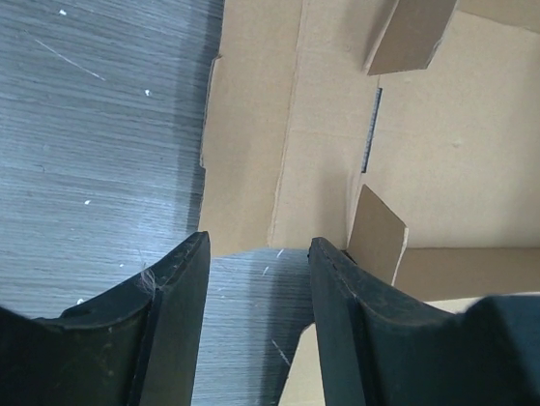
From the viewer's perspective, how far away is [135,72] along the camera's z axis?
8.16 inches

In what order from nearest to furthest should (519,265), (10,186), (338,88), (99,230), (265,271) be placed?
(10,186) < (99,230) < (338,88) < (265,271) < (519,265)

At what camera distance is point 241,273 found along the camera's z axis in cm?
26.7

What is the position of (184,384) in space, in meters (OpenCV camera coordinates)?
(-0.024, 0.051, 0.107)

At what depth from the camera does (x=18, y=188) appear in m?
0.205

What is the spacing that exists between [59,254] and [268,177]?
0.448ft

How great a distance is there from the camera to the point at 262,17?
207mm

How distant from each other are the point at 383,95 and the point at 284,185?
93 mm

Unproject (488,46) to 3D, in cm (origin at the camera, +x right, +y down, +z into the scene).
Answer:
(16.2, -11.5, 27.8)

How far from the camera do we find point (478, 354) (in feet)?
0.129

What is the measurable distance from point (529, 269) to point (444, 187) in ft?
0.341

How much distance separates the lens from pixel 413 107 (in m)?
0.272

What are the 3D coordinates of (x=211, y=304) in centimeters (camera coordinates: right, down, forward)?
(-4.1, 7.1, 26.6)

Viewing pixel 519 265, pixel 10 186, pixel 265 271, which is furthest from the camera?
pixel 519 265

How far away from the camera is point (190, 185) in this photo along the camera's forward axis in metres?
0.237

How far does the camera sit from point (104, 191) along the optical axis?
8.70 inches

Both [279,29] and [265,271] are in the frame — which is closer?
[279,29]

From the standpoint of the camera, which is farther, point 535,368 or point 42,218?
point 42,218

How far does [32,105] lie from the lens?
0.196m

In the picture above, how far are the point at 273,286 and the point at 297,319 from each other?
0.038 metres

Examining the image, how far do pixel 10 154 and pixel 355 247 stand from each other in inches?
8.81

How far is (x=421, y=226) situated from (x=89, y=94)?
0.840 feet

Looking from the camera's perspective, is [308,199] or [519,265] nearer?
[308,199]
